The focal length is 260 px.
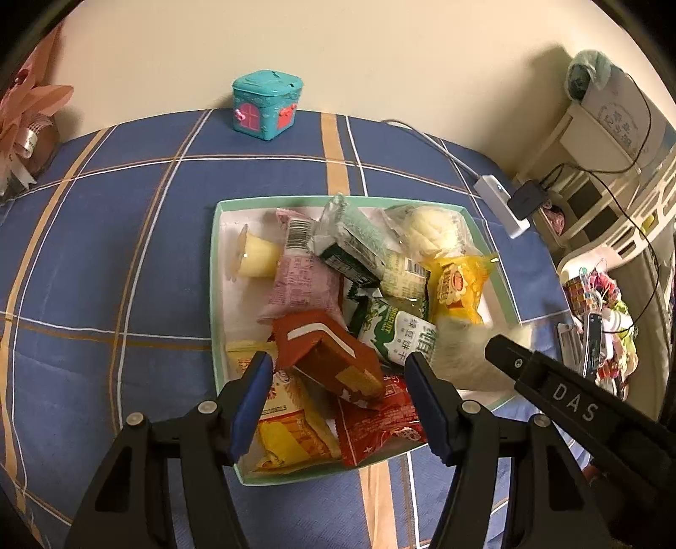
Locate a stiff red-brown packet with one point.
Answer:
(330, 359)

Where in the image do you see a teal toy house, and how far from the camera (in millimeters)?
(267, 106), 258 millimeters

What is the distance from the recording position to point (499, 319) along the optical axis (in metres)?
0.258

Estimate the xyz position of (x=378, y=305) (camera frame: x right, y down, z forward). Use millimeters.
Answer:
(31, 12, 193)

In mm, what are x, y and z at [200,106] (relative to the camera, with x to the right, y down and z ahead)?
(-236, -317, 317)

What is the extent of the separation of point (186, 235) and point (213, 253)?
62 mm

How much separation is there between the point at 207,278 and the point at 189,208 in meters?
0.090

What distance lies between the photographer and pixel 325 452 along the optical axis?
13.9cm

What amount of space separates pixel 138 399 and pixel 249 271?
0.144m

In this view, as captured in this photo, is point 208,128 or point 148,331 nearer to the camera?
point 148,331

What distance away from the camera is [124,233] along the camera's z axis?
0.203 meters

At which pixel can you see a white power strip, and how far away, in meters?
[501,199], 0.349 meters

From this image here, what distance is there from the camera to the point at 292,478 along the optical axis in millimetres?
134

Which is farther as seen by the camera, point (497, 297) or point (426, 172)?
point (426, 172)

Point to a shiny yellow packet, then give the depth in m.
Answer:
[459, 287], 0.206 m

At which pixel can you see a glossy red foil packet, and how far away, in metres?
[380, 427], 0.147 metres

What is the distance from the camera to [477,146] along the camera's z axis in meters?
0.458

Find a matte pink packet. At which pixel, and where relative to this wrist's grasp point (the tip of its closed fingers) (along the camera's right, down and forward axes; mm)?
(300, 283), offset (-24, -39, 43)

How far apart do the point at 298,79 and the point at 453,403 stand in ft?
1.266

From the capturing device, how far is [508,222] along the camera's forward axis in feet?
1.149

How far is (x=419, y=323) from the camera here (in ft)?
0.627

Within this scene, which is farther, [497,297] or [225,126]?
[225,126]

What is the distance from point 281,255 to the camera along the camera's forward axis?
0.613 feet
